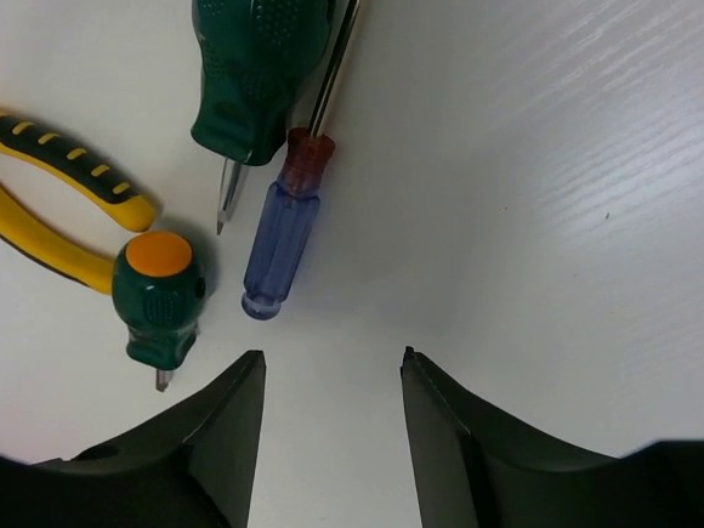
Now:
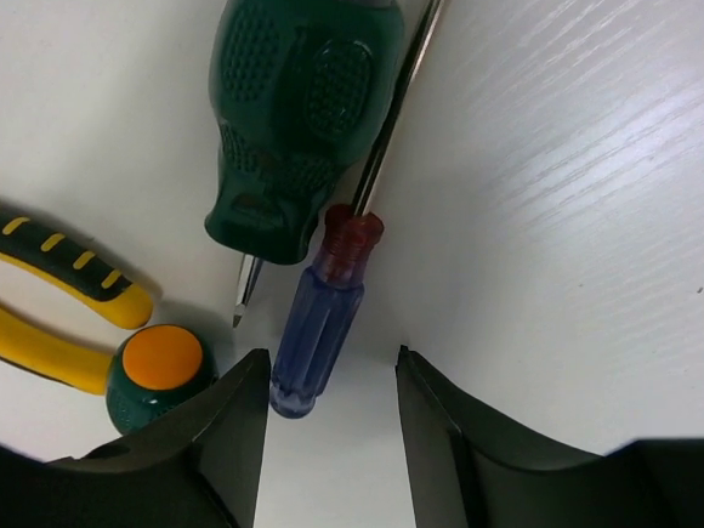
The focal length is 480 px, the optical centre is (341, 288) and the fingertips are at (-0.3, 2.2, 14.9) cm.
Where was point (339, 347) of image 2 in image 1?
[301, 254]
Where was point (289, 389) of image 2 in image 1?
[257, 291]
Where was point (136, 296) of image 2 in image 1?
[141, 204]
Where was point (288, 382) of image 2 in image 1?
[256, 285]
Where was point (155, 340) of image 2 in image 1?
[154, 239]
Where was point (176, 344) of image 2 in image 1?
[172, 245]
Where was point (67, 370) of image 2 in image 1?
[82, 270]
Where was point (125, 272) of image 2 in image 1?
[134, 187]
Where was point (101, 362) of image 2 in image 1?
[111, 266]
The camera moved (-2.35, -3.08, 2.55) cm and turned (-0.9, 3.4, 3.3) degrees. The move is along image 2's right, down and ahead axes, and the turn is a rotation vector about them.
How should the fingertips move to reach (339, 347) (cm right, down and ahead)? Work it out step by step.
Same point in image 1: (301, 254)
Lens distortion: small
Corrected for the turn = (301, 254) rotated by (0.9, -3.4, -3.3) degrees = (270, 249)
Disparity in y = 249 - 347 = -98 px
Pixels from centre = 249 - 288 = -39 px
Depth = (focal length * move down - pixels from centre * move ahead) / disparity = (480 * (-3.08) - (-39) * 2.55) / (-98) = (-1478.4 - (-99.45)) / (-98) = -1378.95 / (-98) = 14.1 cm
Right of the camera = (x - centre x) * depth / focal length = (339 - 341) * 14.1 / 480 = -0.1 cm
Down from the camera = (y - centre y) * depth / focal length = (347 - 288) * 14.1 / 480 = 1.7 cm
From the fingertips = (right, down, depth) - fingertips = (-0.1, 1.7, 14.1) - (-0.3, 2.2, 14.9) = (0.2, -0.5, -0.8) cm
Is that point where the fingertips would close? yes
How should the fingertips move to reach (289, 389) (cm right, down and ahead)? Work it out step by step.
Same point in image 1: (257, 291)
Lens distortion: small
Corrected for the turn = (257, 291) rotated by (0.9, -3.4, -3.3) degrees = (227, 289)
Disparity in y = 289 - 389 = -100 px
Pixels from centre = 289 - 288 = 1 px
Depth = (focal length * move down - pixels from centre * move ahead) / disparity = (480 * (-3.08) - 1 * 2.55) / (-100) = (-1478.4 - 2.55) / (-100) = -1480.95 / (-100) = 14.8 cm
Right of the camera = (x - centre x) * depth / focal length = (289 - 341) * 14.8 / 480 = -1.6 cm
Down from the camera = (y - centre y) * depth / focal length = (389 - 288) * 14.8 / 480 = 3.1 cm
From the fingertips = (right, down, depth) - fingertips = (-1.6, 3.1, 14.8) - (-0.3, 2.2, 14.9) = (-1.3, 0.9, -0.1) cm
Is that point where the fingertips would close? yes
